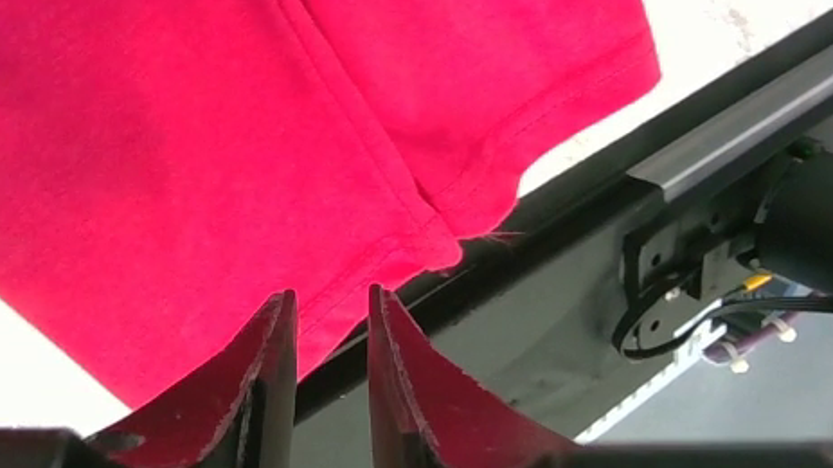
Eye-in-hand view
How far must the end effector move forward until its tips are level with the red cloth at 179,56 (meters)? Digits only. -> 0.061
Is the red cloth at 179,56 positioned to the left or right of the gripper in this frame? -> left
